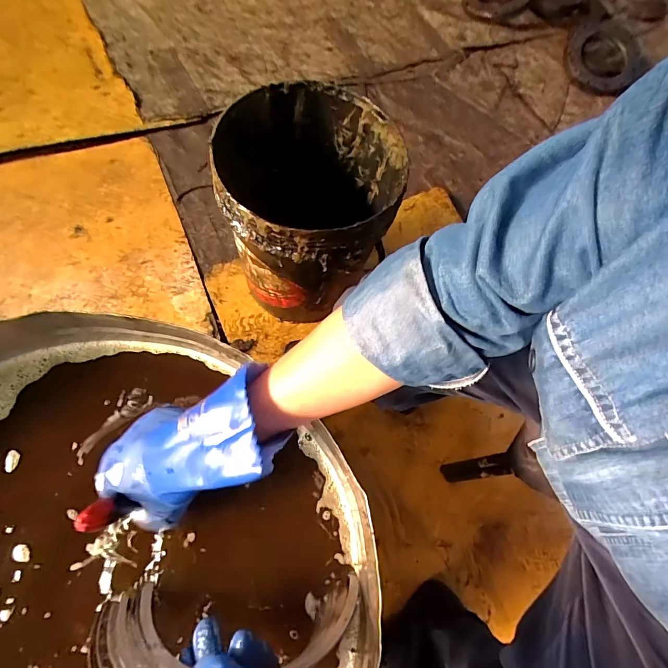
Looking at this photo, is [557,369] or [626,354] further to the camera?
[557,369]

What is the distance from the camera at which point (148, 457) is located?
1.043 ft

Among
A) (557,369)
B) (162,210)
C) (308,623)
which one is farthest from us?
(162,210)

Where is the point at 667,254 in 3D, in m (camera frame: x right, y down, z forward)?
(0.156, -0.037, 0.178)

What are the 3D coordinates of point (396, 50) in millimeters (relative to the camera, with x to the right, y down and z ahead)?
(165, -751, 1013)

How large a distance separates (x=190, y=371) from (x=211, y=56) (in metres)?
0.952

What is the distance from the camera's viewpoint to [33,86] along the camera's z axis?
1026mm

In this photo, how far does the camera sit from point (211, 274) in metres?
0.826

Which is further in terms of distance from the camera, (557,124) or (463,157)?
(557,124)

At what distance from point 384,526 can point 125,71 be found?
1.297 meters

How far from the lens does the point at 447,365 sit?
0.932ft

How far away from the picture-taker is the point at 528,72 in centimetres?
117.3

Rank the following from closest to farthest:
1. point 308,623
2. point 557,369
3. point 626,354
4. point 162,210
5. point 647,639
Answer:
1. point 626,354
2. point 557,369
3. point 647,639
4. point 308,623
5. point 162,210

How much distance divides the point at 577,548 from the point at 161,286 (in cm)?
81.7

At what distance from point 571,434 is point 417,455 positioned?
54.6 cm

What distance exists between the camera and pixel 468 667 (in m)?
0.363

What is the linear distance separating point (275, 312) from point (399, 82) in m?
0.711

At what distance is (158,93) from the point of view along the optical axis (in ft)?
3.239

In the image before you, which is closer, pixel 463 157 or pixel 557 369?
pixel 557 369

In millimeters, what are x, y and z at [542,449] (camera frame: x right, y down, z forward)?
(200, 111, 367)

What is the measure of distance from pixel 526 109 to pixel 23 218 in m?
1.407

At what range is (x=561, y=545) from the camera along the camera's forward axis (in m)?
0.721

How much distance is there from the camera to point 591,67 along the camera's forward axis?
129.4 centimetres
